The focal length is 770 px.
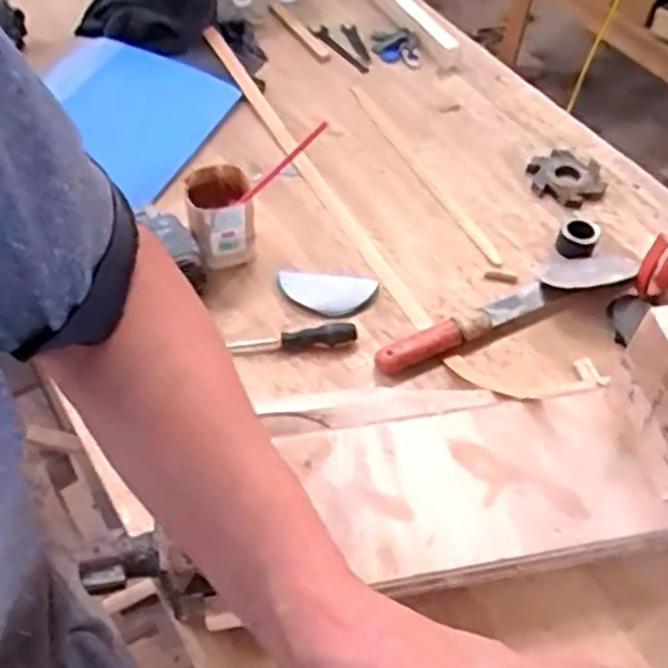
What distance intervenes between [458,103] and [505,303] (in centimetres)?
37.2

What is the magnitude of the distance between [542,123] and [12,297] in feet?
3.041

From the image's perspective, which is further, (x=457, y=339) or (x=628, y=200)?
(x=628, y=200)

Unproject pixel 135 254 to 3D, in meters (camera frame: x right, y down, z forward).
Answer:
(-0.096, -0.039, 0.373)

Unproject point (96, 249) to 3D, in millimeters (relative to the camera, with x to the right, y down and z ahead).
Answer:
(-107, -38, 348)

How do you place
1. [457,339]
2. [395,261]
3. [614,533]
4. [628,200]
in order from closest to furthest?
[614,533] → [457,339] → [395,261] → [628,200]

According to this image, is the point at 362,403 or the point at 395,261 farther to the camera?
the point at 395,261

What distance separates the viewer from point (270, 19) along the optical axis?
3.888 feet

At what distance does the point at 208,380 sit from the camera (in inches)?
14.08

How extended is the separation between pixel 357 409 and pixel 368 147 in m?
0.444

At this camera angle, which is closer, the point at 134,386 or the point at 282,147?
the point at 134,386

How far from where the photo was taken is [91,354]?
0.367 meters

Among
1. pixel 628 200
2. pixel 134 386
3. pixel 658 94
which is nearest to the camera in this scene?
pixel 134 386

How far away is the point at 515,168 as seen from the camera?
104.4 cm

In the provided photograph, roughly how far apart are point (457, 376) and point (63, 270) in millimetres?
545

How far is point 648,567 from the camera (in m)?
0.699

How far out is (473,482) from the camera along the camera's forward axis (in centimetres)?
66.8

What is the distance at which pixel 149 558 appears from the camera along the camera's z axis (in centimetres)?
63.0

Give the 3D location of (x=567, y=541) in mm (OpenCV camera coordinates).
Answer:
(197, 175, 642)

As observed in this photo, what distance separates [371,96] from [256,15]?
23.4 centimetres

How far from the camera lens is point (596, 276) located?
2.878ft

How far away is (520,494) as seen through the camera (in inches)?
25.97

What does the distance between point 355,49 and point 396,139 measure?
0.208m
